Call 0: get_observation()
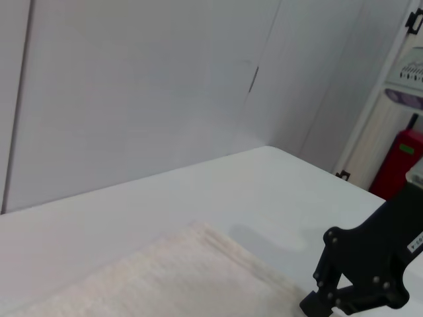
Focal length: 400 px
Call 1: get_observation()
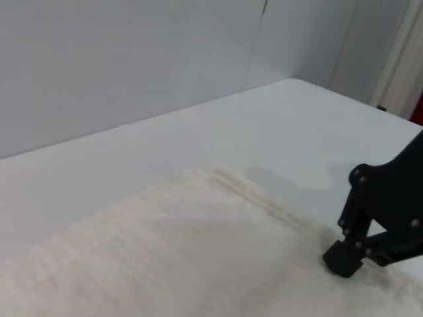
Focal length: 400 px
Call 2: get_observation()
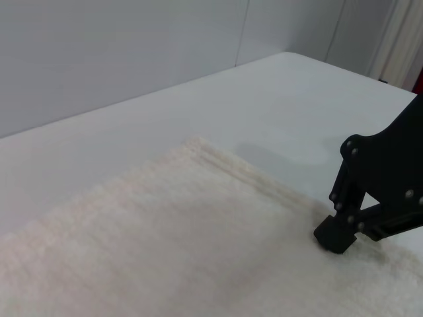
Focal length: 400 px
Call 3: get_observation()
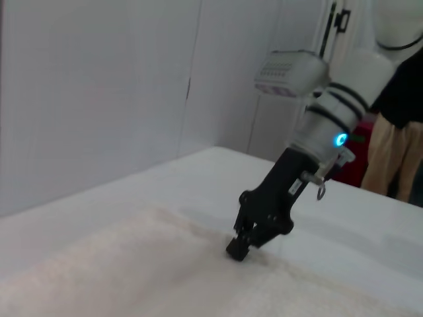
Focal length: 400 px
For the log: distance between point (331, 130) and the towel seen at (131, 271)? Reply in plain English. Point (331, 130) and the towel seen at (131, 271) sit about 10.3 in from each other.
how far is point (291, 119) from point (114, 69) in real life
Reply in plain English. From point (114, 69) to point (291, 119) it is 37.5 in.
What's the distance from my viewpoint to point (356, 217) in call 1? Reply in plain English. Judging by eye, point (356, 217) in call 1 is 11.2 in from the camera.
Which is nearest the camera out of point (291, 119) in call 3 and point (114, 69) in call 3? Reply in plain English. From the camera's viewpoint, the closer of point (291, 119) in call 3 and point (114, 69) in call 3 is point (114, 69) in call 3.
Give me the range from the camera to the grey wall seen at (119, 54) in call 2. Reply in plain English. The grey wall seen at (119, 54) in call 2 appears at a camera distance of 16.1 in.
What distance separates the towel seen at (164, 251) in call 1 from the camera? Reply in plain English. The photo places the towel seen at (164, 251) in call 1 at a depth of 11.1 in.
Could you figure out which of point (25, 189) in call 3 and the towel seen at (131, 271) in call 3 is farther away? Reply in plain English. Between point (25, 189) in call 3 and the towel seen at (131, 271) in call 3, the greater distance from the camera belongs to point (25, 189) in call 3.
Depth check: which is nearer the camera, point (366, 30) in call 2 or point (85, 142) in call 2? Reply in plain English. Looking at point (366, 30) in call 2 and point (85, 142) in call 2, the camera sits closer to point (85, 142) in call 2.
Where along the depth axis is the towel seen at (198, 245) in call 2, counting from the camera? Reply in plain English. The towel seen at (198, 245) in call 2 is at a depth of 10.6 in.
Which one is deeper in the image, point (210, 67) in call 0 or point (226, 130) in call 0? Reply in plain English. Between point (226, 130) in call 0 and point (210, 67) in call 0, the greater distance from the camera belongs to point (226, 130) in call 0.
